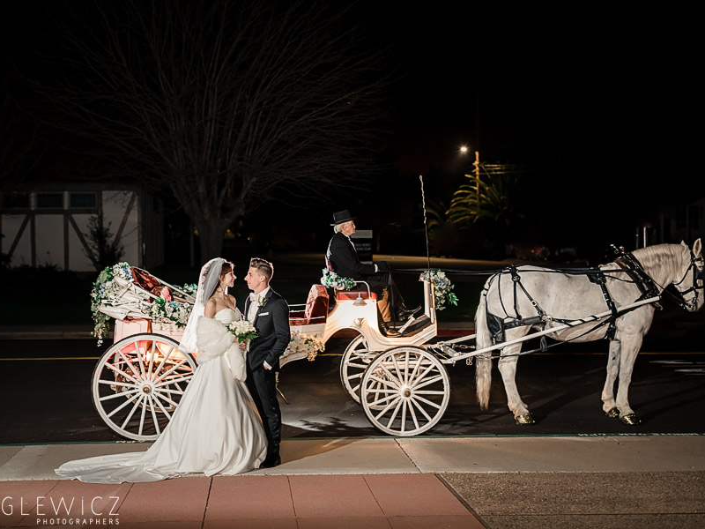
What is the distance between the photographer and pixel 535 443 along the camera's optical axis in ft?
25.9

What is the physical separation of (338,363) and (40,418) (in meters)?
5.57

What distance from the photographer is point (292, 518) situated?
572 centimetres

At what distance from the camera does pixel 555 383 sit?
11.7 meters

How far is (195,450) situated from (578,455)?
135 inches

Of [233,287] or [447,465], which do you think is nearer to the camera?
[447,465]

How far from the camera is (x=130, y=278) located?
345 inches

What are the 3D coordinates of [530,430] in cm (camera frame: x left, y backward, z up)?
(-189, -881, -177)

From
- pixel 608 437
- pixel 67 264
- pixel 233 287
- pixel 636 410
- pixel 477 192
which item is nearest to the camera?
pixel 608 437

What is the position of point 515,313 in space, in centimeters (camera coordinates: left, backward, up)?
(-181, -920, -54)

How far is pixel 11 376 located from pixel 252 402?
21.5 ft

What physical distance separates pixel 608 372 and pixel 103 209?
93.8 ft

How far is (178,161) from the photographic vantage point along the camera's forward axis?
24.6 m

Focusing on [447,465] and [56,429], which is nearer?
[447,465]

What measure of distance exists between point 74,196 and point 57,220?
126 centimetres

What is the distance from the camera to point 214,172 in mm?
25063

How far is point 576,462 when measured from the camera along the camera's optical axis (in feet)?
23.8

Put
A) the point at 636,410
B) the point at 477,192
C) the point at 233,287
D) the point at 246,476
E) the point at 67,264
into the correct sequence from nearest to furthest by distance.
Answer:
the point at 246,476 < the point at 636,410 < the point at 233,287 < the point at 67,264 < the point at 477,192

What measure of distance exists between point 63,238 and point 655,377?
90.1ft

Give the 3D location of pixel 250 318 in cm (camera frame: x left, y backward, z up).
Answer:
(91, -738, -49)

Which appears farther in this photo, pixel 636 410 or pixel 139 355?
pixel 636 410

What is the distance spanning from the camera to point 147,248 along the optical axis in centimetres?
3684

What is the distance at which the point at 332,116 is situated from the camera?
25.2 m
